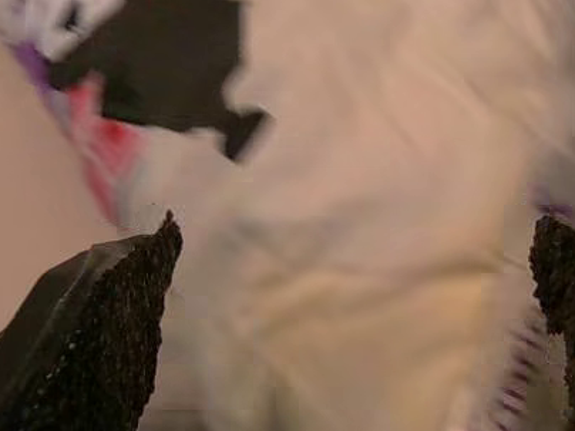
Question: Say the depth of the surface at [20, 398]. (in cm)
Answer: 6.1 cm

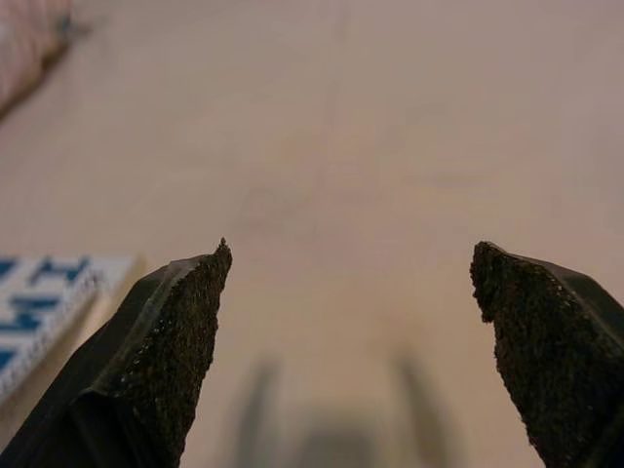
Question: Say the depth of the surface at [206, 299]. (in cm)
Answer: 9.1 cm

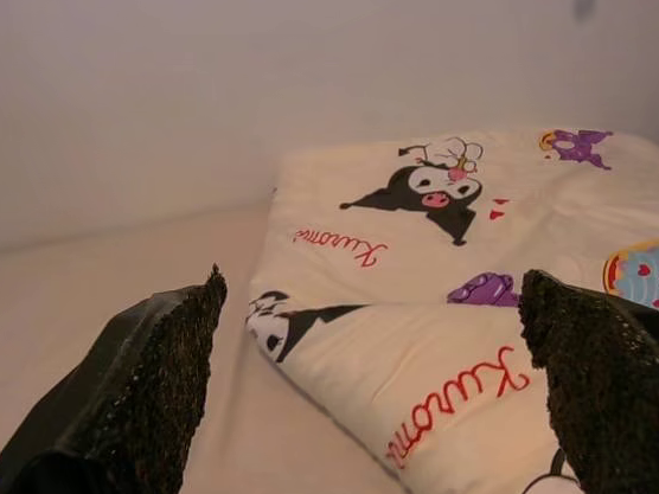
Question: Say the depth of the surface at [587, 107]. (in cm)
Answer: 84.5 cm

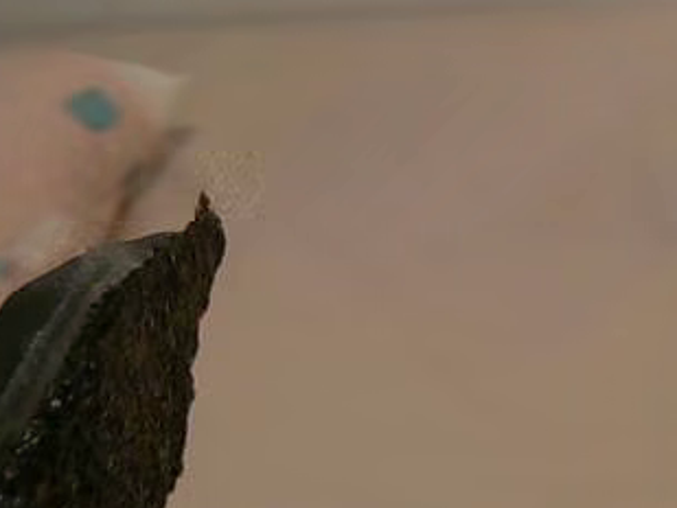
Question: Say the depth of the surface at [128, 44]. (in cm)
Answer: 91.3 cm

